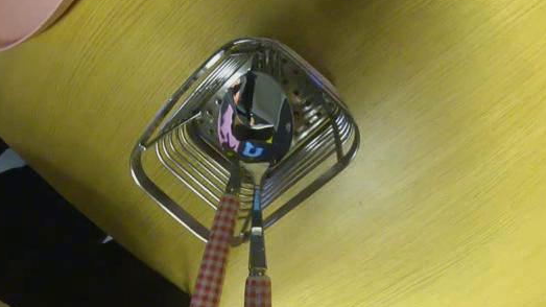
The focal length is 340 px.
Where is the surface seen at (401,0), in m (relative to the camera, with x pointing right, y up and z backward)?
(0.087, 0.125, -0.203)

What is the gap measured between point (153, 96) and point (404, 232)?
0.235 m

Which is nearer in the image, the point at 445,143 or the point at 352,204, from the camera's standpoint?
the point at 445,143

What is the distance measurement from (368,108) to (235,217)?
13.4 cm

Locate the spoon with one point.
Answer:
(258,242)

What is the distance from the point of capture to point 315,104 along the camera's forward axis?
0.747 feet

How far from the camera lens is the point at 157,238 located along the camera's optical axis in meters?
0.295

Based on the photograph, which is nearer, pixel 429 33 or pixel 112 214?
pixel 429 33

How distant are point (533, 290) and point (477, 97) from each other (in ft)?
0.847

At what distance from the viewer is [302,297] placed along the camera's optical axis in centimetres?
29.5

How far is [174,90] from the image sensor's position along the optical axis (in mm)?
245

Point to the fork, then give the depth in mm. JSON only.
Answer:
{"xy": [210, 275], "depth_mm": 141}

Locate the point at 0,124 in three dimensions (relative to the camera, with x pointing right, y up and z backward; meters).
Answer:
(-0.281, 0.052, -0.275)

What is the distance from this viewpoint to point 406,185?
0.815 ft

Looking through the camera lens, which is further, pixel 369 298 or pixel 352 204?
pixel 369 298

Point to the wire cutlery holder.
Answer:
(317,160)

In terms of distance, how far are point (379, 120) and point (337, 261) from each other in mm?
142

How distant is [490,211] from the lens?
247 millimetres

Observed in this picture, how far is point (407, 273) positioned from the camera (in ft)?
0.901

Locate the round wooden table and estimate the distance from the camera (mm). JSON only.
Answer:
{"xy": [476, 170], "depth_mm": 237}

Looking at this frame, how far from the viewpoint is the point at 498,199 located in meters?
0.242
